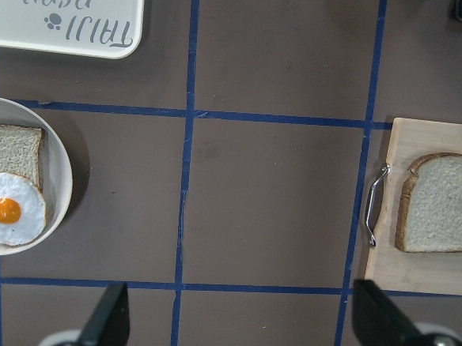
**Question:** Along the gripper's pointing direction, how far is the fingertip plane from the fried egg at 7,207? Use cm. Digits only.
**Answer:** 28.4

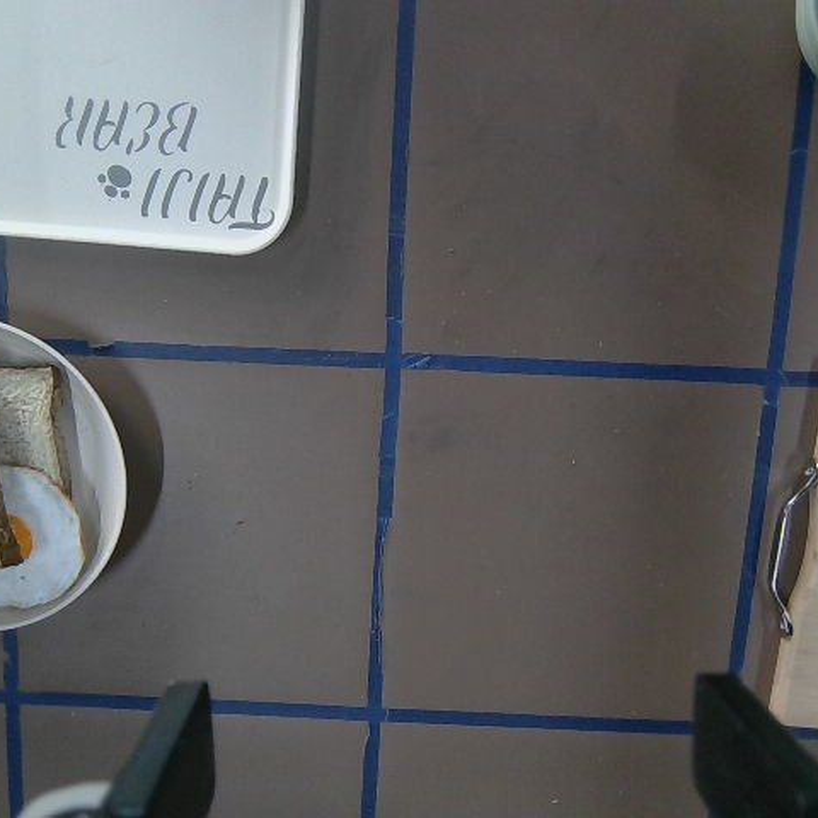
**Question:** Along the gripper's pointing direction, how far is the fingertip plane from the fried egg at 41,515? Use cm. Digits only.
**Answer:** 32.5

